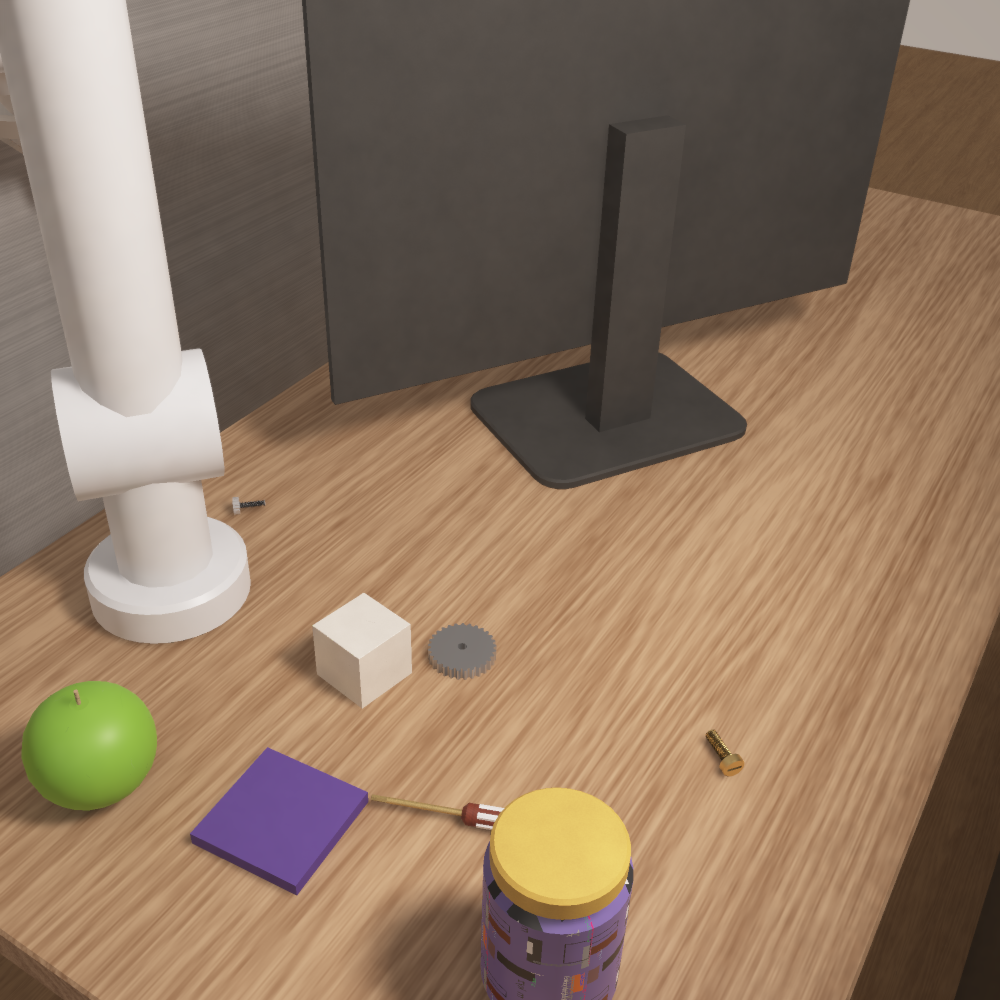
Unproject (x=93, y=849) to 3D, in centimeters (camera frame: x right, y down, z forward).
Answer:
(-23.9, 20.5, 66.8)

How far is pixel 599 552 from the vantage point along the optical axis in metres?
0.903

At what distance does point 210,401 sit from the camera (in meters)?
0.734

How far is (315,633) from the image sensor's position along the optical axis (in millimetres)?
762

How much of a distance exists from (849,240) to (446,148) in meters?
0.447

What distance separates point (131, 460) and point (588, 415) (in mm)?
446

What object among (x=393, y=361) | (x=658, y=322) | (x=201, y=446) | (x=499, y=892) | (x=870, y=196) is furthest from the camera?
(x=870, y=196)

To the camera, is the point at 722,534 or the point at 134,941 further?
the point at 722,534

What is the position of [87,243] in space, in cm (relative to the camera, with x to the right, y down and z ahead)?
(-23.4, -14.6, 64.7)

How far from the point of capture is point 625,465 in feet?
3.237

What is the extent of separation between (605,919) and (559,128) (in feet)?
1.917

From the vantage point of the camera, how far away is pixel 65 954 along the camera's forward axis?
61.4 cm

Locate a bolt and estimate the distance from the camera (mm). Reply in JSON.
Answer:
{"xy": [245, 504], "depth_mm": 929}

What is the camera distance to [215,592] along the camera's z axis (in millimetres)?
804

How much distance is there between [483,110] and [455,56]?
0.152 ft

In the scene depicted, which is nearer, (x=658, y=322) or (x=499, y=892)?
(x=499, y=892)

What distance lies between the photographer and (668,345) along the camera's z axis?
118.2cm

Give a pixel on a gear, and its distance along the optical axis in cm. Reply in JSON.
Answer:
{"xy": [462, 651], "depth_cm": 79.7}

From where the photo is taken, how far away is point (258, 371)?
1478 millimetres
